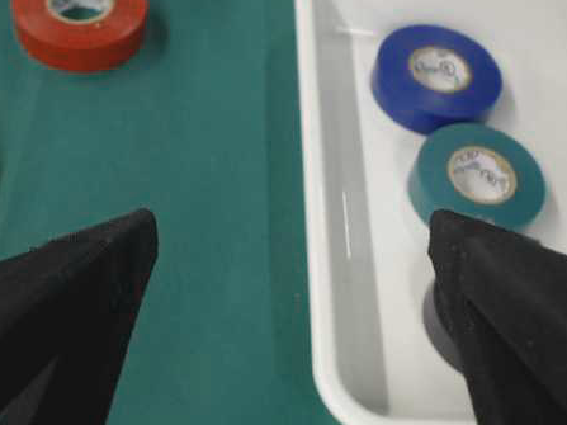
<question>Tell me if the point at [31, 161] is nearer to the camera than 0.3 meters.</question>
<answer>no</answer>
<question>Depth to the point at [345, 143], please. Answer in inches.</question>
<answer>It's roughly 17.7 inches from the lens.</answer>
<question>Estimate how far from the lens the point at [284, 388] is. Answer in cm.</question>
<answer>I'd say 36.7 centimeters.</answer>
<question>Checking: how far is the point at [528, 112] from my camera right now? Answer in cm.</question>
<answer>48.7 centimeters.</answer>
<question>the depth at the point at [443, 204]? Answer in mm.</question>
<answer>Roughly 414 millimeters.</answer>
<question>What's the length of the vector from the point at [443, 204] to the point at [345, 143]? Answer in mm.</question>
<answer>About 68 millimeters, straight-line.</answer>
